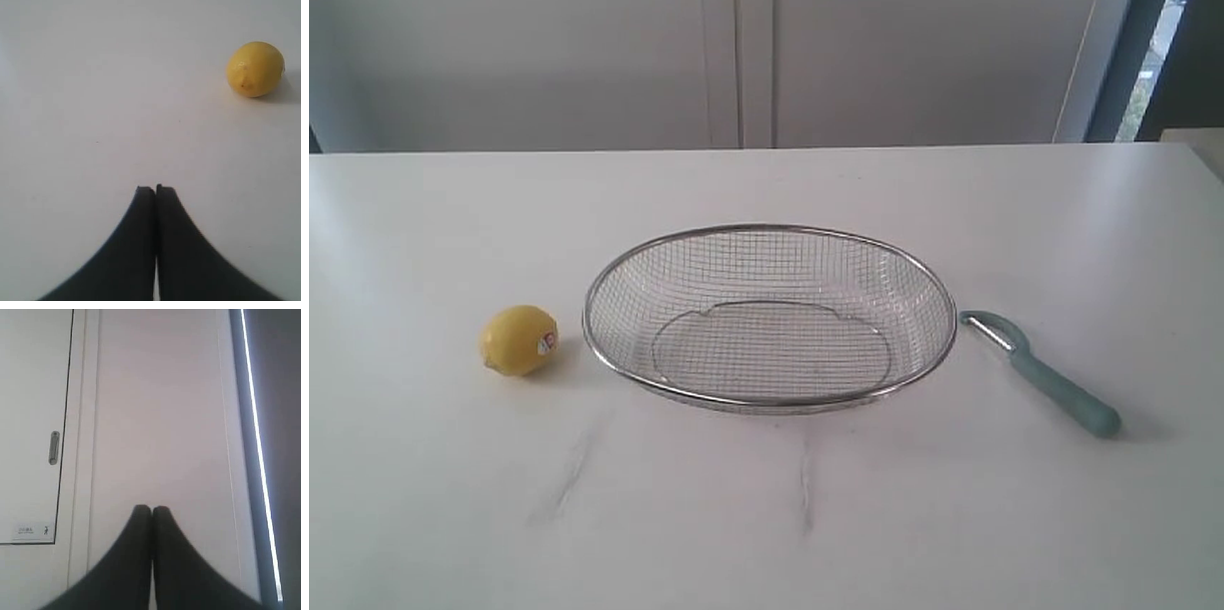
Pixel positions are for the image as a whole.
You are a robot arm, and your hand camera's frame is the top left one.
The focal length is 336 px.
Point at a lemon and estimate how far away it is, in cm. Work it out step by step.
Position in the image: (255, 68)
Opposite edges: (255, 42), (255, 97)
Span in the image = 97 - 42 = 55 px
Physical span ≈ 5.7 cm
Distance = focal length × physical span / span in the image = 336 × 5.7 / 55 = 34.8 cm
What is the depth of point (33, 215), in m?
0.264
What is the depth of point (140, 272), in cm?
6.8
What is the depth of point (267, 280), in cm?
22.1
